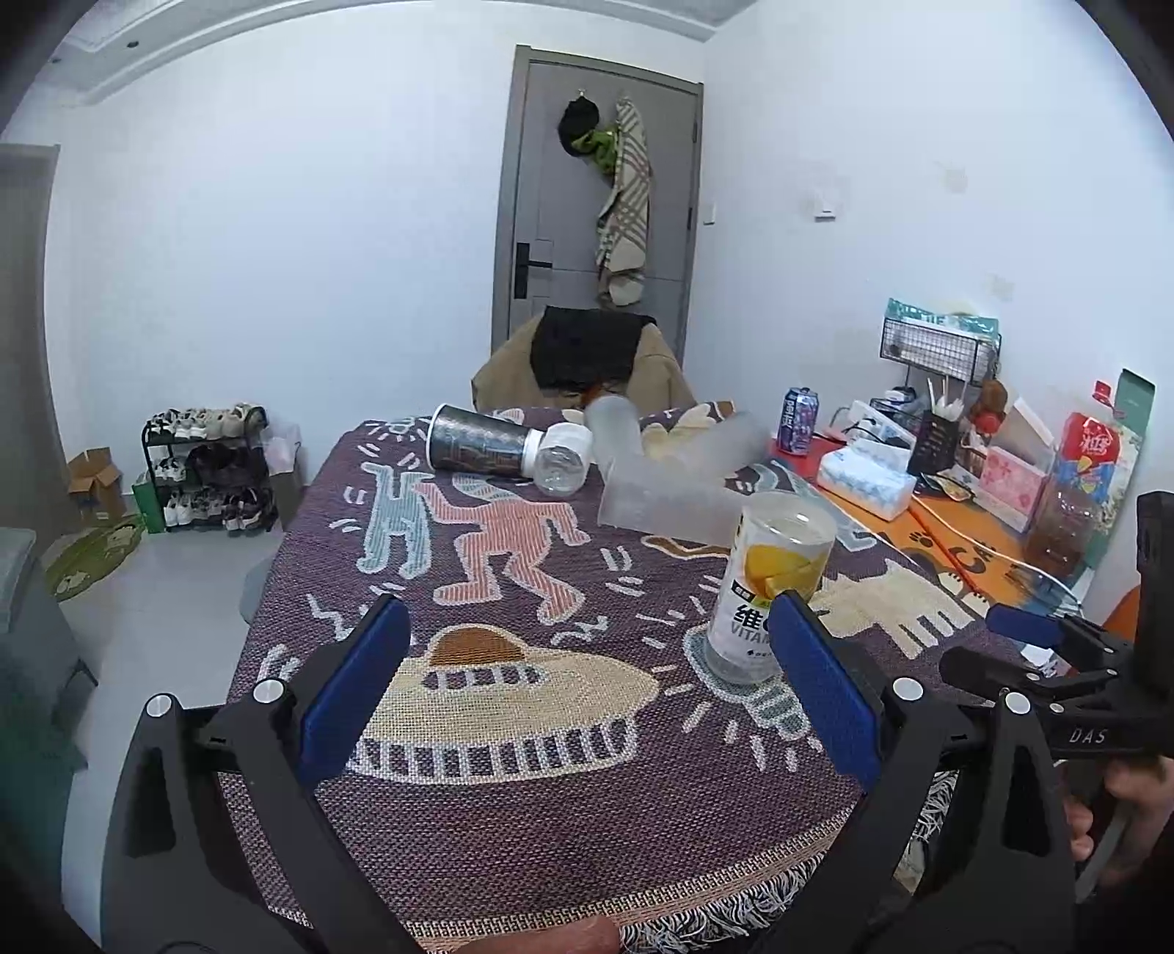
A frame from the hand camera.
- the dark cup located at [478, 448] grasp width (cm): 7
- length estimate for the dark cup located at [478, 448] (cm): 13
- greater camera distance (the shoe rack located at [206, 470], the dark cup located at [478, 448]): shoe rack
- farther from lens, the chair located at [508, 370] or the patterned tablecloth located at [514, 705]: chair
